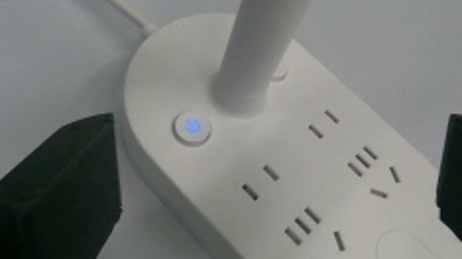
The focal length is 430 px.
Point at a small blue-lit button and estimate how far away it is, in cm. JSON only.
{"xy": [191, 124], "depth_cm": 18.1}
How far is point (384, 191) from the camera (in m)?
0.188
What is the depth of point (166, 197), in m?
0.185
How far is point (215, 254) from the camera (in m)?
0.180
